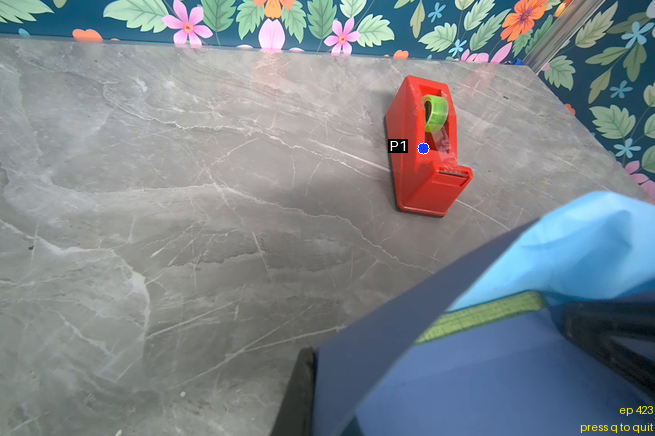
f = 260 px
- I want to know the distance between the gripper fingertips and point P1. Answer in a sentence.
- Point P1 is located 253 millimeters from the end effector's fingertips.
